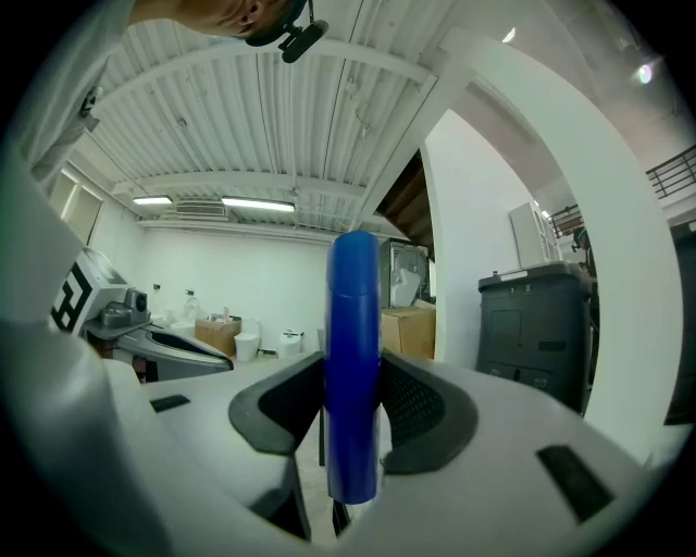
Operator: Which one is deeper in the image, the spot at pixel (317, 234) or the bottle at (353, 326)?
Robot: The spot at pixel (317, 234)
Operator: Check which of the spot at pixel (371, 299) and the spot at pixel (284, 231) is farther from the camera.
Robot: The spot at pixel (284, 231)
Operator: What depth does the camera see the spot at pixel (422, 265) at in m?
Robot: 1.91 m
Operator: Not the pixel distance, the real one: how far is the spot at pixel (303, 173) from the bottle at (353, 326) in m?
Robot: 2.50 m
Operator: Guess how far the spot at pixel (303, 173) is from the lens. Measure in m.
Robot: 2.03 m
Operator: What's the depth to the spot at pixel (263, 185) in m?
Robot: 1.98 m
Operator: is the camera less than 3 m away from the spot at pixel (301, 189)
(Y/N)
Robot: Y
